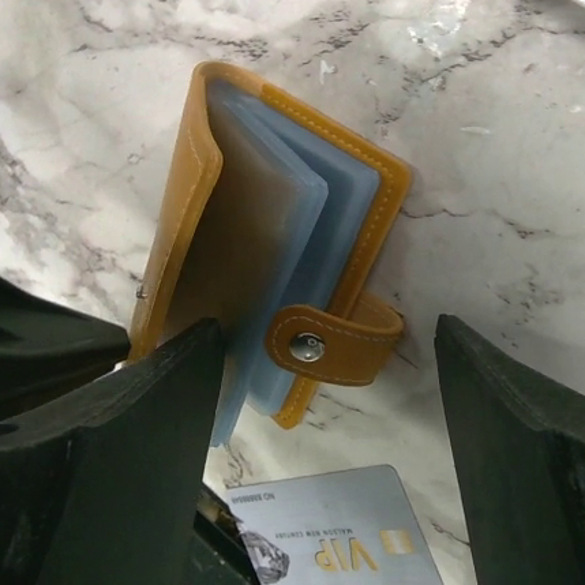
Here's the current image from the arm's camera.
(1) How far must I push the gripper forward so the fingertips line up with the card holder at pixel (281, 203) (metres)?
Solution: 0.009 metres or so.
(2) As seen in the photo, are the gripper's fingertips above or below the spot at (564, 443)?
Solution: In the photo, the gripper's fingertips are above the spot at (564, 443).
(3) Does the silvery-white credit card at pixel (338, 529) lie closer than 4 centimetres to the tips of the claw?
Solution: no
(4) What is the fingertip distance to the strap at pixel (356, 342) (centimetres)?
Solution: The gap is 1.0 centimetres.
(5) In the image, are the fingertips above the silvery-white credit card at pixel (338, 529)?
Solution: Yes.
